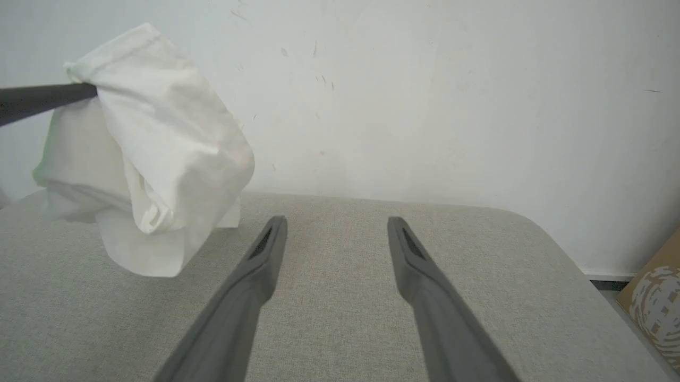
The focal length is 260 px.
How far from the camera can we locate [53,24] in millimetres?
518

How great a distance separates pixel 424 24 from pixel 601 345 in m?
0.528

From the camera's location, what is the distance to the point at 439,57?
49.1 centimetres

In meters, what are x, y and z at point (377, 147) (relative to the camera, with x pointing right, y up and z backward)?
(0.091, 0.099, -0.602)

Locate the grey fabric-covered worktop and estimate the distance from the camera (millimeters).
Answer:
(478, 265), 371 millimeters

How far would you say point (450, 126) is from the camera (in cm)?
56.0

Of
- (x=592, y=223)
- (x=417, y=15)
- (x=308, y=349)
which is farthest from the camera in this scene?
(x=592, y=223)

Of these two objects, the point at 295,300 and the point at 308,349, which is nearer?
the point at 308,349

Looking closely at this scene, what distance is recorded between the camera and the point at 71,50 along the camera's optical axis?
1.790 ft

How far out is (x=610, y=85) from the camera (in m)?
0.491

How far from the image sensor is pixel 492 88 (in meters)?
0.513

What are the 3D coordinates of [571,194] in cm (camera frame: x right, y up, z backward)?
(57.1, -1.0, -62.3)

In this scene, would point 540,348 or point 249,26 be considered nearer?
point 540,348

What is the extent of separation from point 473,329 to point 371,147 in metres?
0.560

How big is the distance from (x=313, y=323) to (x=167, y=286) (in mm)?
186

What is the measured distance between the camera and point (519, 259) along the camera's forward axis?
1.274 feet

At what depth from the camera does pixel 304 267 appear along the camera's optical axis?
35.0cm

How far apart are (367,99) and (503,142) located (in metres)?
0.315
